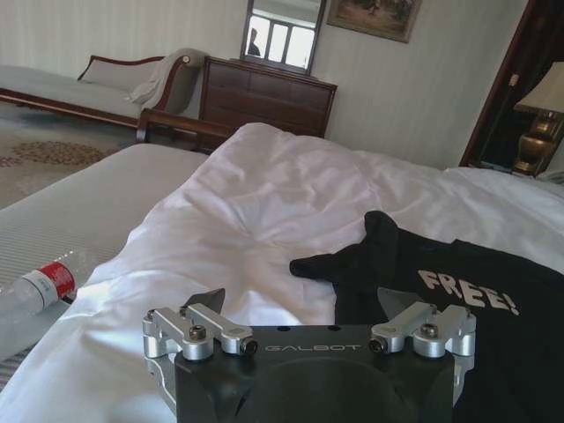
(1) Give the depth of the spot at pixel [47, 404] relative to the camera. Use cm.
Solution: That's 23.8 centimeters.
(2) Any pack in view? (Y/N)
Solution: N
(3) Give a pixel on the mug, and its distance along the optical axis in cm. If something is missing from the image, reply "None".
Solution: None
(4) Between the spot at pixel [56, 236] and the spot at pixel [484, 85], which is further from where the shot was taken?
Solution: The spot at pixel [484, 85] is further.
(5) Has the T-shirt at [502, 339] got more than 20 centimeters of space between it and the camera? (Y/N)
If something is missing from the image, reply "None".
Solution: Y
